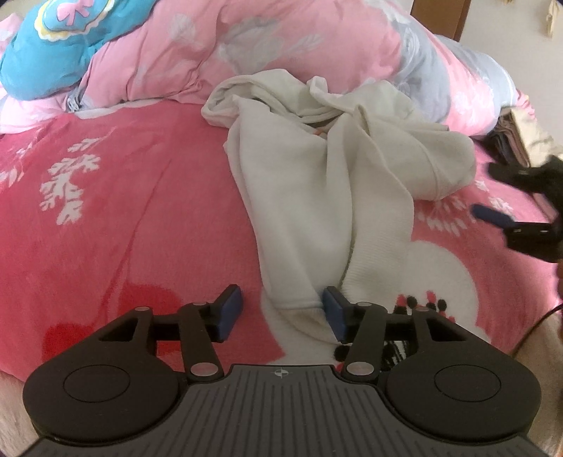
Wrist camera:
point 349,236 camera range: 17.4 cm
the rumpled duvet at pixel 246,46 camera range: 32.0 cm
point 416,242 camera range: 22.3 cm
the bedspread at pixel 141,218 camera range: 18.5 cm
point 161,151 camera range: 25.8 cm
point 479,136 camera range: 55.3 cm
